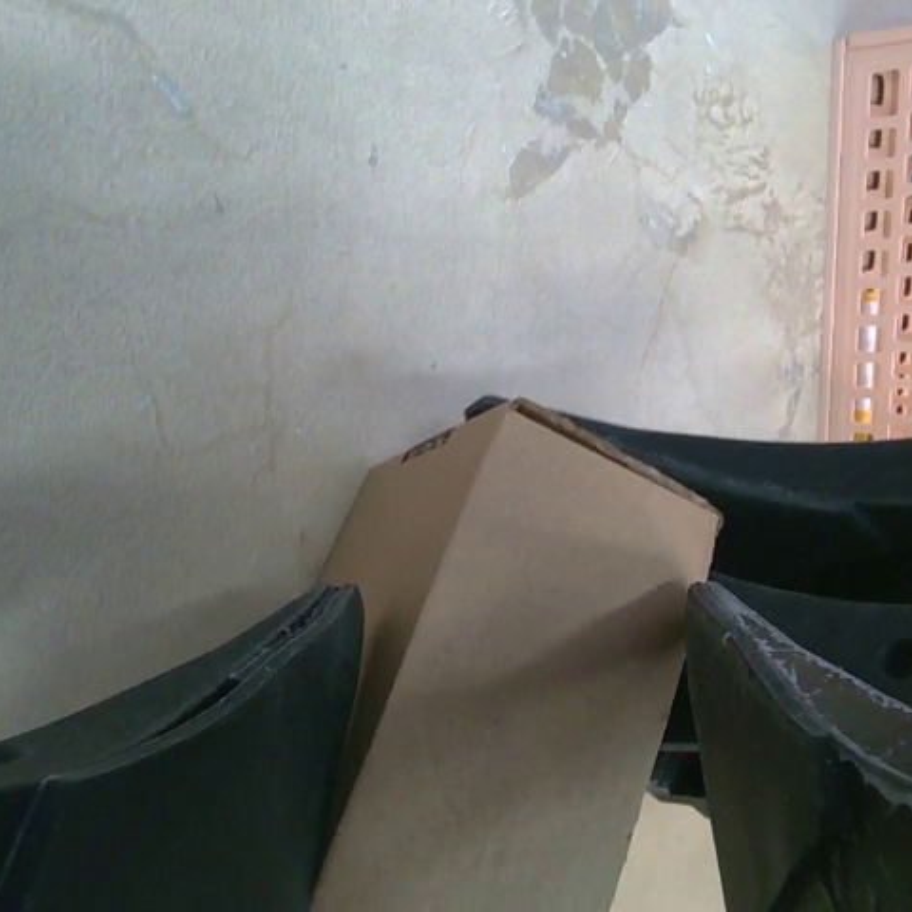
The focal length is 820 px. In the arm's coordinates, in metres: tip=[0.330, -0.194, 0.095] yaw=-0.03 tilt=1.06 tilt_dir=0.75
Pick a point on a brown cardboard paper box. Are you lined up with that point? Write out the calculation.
Brown cardboard paper box: pixel (525, 550)
Spot straight below the gripper: (256, 527)
Error right in the image ≈ -0.002 m
Error up in the image ≈ 0.011 m (measured parallel to the ground, though from here the point appears below the landing spot)
Image right, in the arm's axes = (cos(yaw), sin(yaw)) = (cos(-0.03), sin(-0.03)) = (1.000, -0.030)
Image up, in the arm's axes = (-sin(yaw), cos(yaw)) = (0.030, 1.000)
Move = error right · image right + error up · image up = -0.002 · (1.000, -0.030) + 0.011 · (0.030, 1.000) = (-0.002, 0.011) m
New position = tip + move = (0.330, -0.194) + (-0.002, 0.011) = (0.328, -0.183) m
Distance to move = √((-0.002)² + 0.011²) = 0.011 m
Lined up (within 0.02 m)? 0.011 < 0.02, so yes
